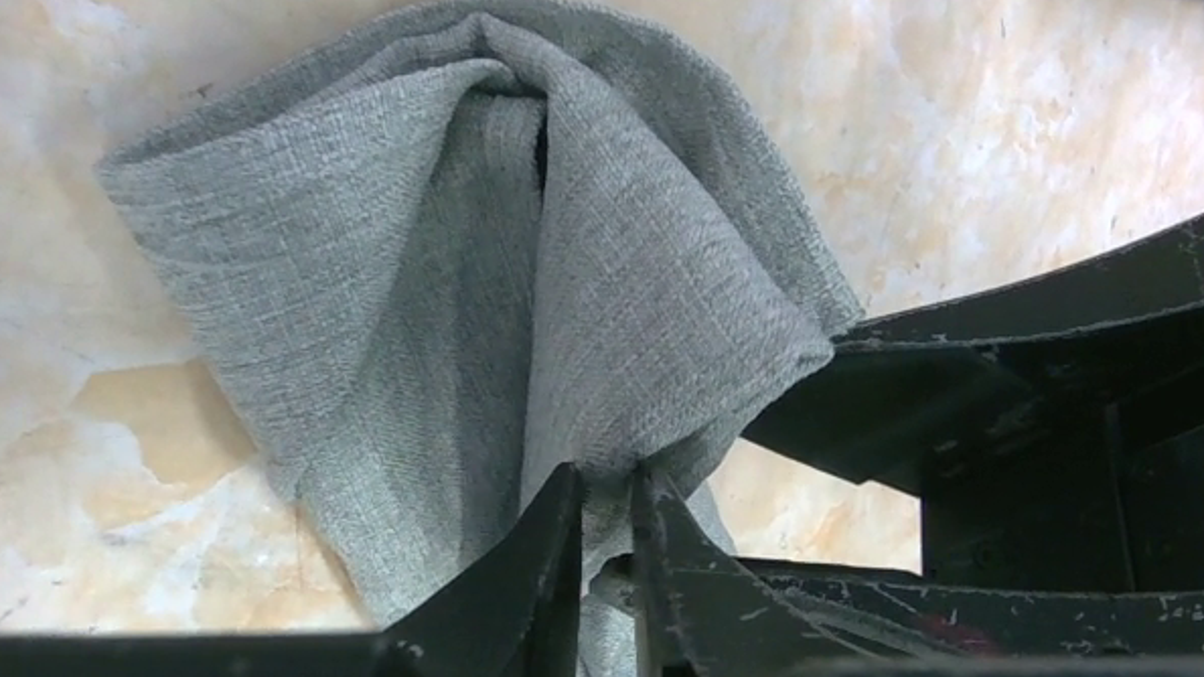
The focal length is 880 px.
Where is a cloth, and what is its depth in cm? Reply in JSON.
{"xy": [477, 234], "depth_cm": 16.7}
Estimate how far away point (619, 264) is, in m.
0.142
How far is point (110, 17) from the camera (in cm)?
13.5
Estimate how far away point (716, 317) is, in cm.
13.4
